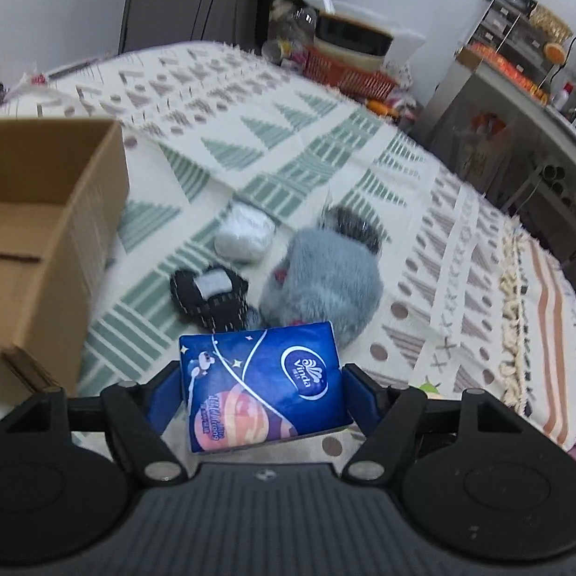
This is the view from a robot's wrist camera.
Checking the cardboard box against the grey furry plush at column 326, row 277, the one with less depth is the grey furry plush.
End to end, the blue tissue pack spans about 64 millimetres.
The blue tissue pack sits 133 millimetres from the camera.
